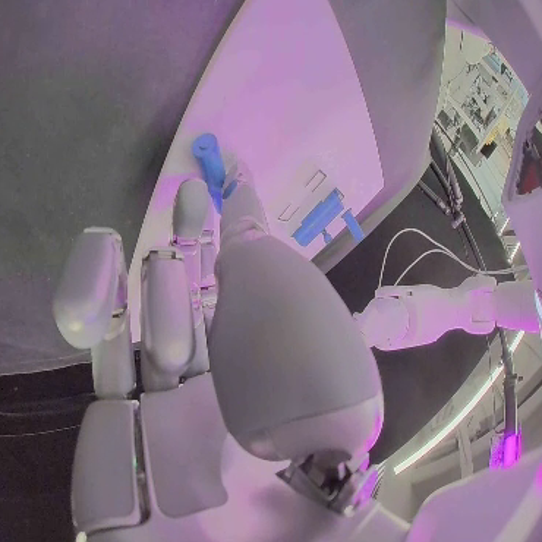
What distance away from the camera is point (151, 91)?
0.204 feet

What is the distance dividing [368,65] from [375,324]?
0.393 metres

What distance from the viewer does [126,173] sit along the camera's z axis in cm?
8.4

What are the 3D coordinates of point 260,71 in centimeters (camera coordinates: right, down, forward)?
(-0.3, -8.2, 8.1)

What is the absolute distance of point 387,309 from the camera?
0.397 metres

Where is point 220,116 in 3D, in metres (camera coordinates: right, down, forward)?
(-0.025, -0.066, 0.089)

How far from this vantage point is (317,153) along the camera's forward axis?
16.1 centimetres

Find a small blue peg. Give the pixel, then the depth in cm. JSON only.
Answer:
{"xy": [207, 163], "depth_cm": 9.6}

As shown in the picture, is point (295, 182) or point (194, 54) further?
point (295, 182)

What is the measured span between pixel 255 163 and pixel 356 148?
0.134 m

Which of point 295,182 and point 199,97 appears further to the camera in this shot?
point 295,182

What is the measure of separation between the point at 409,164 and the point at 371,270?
414 millimetres

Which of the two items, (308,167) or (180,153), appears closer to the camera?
(180,153)

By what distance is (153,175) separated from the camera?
0.095 meters

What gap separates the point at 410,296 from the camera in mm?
395

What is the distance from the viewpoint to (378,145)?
0.722ft

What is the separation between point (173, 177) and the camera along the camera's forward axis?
101mm
